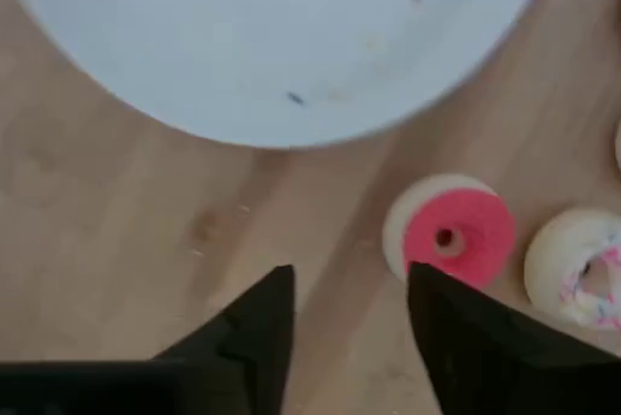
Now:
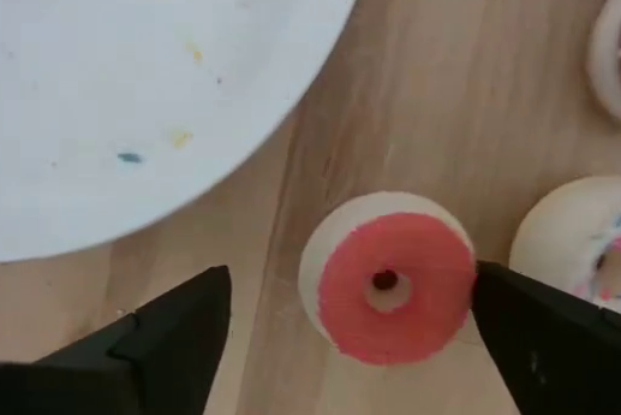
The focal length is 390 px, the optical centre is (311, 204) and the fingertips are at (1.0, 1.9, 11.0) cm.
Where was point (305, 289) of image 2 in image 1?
[391, 226]
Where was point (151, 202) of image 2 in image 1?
[303, 134]
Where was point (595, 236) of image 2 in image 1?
[592, 243]
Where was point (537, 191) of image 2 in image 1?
[557, 209]
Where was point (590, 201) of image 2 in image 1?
[593, 221]
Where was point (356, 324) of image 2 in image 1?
[425, 258]
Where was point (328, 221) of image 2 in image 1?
[417, 185]
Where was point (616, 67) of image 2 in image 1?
out of view
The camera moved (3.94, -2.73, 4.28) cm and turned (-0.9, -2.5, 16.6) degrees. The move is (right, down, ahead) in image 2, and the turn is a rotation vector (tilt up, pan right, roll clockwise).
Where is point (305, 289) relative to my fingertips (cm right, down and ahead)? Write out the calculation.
Same point in image 1: (391, 226)
Lens distortion: small
With the camera's turn undone = (391, 226) rotated by (0.9, 2.5, -16.6) degrees = (411, 194)
Disparity in x = 411 − 305 = 106 px
Pixels from centre = 411 − 311 = 100 px
Depth = (focal length × move right − pixels from centre × move ahead) ÷ disparity = (390 × 3.94 − 100 × 4.28) ÷ 106 = (1536.6 − 428) ÷ 106 = 1108.6 ÷ 106 = 10.5 cm
Right of the camera = (x − centre x) × depth ÷ focal length = (305 − 311) × 10.5 ÷ 390 = -0.2 cm
Down from the camera = (y − centre y) × depth ÷ focal length = (289 − 204) × 10.5 ÷ 390 = 2.3 cm
From the fingertips = (right, down, depth) − fingertips = (-0.2, 2.3, 10.5) − (1.0, 1.9, 11.0) = (-1.2, 0.4, -0.5) cm
Between the fingers? yes
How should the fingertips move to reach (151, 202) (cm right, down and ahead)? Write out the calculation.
Same point in image 1: (303, 134)
Lens distortion: small
With the camera's turn undone = (303, 134) rotated by (0.9, 2.5, -16.6) degrees = (299, 131)
Disparity in x = 299 − 151 = 148 px
Pixels from centre = 299 − 311 = -12 px
Depth = (focal length × move right − pixels from centre × move ahead) ÷ disparity = (390 × 3.94 − (-12) × 4.28) ÷ 148 = (1536.6 − (-51.36)) ÷ 148 = 1587.96 ÷ 148 = 10.7 cm
Right of the camera = (x − centre x) × depth ÷ focal length = (151 − 311) × 10.7 ÷ 390 = -4.4 cm
Down from the camera = (y − centre y) × depth ÷ focal length = (202 − 204) × 10.7 ÷ 390 = -0.1 cm
From the fingertips = (right, down, depth) − fingertips = (-4.4, -0.1, 10.7) − (1.0, 1.9, 11.0) = (-5.4, -2.0, -0.3) cm
Between the fingers? no
